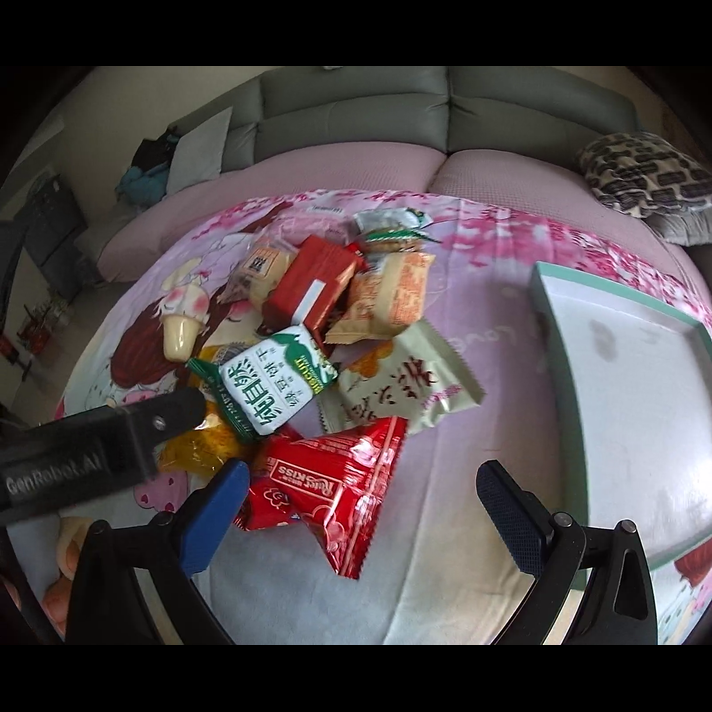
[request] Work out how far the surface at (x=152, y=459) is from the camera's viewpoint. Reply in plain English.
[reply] Roughly 58 mm from the viewpoint.
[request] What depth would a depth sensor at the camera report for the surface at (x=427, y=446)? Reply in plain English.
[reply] 148 mm or so.
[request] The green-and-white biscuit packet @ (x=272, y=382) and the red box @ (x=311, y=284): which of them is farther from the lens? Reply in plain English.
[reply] The red box is the farther one.
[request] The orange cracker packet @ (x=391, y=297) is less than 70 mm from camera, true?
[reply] No
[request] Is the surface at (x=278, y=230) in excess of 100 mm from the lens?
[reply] Yes
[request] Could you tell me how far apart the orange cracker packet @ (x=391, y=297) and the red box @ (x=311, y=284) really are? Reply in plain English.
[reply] roughly 55 mm
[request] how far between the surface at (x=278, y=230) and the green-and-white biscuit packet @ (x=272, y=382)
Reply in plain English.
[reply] 203 mm
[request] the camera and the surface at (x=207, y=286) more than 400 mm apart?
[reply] No
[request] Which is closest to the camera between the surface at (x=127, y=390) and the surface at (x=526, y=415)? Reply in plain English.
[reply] The surface at (x=526, y=415) is closest.
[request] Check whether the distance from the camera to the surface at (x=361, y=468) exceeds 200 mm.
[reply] No
